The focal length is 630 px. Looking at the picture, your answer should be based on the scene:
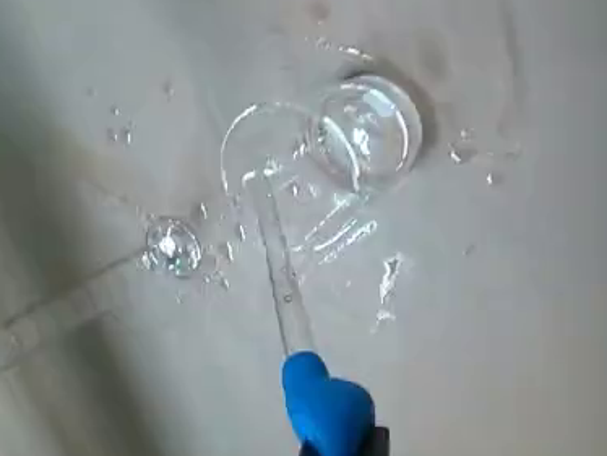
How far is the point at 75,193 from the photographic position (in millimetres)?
653

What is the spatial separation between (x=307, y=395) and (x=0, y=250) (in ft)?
2.260

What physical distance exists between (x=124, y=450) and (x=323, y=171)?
472 millimetres

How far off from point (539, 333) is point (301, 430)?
366 millimetres

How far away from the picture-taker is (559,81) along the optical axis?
389 millimetres

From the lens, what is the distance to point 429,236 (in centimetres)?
47.4

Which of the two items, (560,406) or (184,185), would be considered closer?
(560,406)

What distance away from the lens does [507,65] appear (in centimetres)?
40.1

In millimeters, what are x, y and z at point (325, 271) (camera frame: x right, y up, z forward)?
(20, -37, 535)

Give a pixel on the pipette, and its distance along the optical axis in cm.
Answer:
[283,268], 55.7 cm

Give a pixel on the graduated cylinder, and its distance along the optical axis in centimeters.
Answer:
(34,326), 47.3 centimeters

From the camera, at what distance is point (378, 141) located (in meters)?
0.467

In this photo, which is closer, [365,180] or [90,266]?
[365,180]

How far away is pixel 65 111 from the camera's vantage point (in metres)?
0.618

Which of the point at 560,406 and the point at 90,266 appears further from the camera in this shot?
the point at 90,266

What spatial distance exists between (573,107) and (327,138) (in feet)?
0.606

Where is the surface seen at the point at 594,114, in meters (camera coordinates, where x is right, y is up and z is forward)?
(0.187, 0.073, 0.384)

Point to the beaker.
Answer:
[370, 135]

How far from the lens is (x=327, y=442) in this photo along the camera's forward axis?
5.33 inches

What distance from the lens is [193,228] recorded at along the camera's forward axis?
59.1 cm
